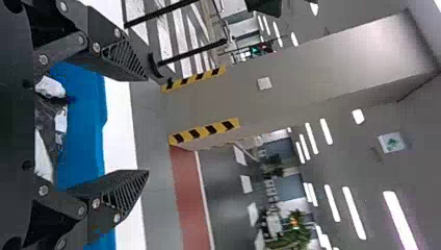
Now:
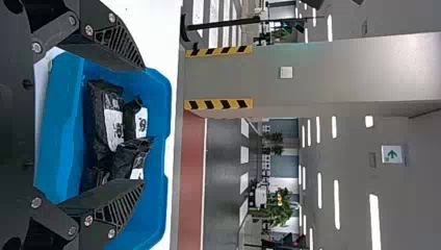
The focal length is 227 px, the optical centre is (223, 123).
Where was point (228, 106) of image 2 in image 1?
[214, 131]
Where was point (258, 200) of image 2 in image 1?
[273, 229]
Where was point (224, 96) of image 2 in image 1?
[207, 121]
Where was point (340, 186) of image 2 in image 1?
[353, 193]
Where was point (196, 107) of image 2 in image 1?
[181, 140]
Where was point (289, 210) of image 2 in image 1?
[307, 232]
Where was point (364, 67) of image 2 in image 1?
[338, 60]
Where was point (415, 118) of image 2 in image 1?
[404, 99]
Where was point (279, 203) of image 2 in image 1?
[295, 227]
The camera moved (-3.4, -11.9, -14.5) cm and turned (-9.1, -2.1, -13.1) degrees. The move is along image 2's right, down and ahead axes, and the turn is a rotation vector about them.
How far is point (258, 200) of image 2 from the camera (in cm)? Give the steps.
Match in image 1: (273, 229)
Lens distortion: small
With the camera's turn undone = (273, 229) rotated by (9.1, 2.1, 13.1) degrees = (258, 197)
Parallax in y = 197 - 200 = -3 px, too small to triangulate
Depth by eye ≈ 893.9 cm
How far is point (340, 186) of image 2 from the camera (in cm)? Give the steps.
Match in image 1: (353, 193)
Lens distortion: small
With the camera's turn undone = (353, 193) rotated by (9.1, 2.1, 13.1) degrees = (343, 184)
Parallax in x = 343 - 340 = 3 px, too small to triangulate
Depth by eye ≈ 579.2 cm
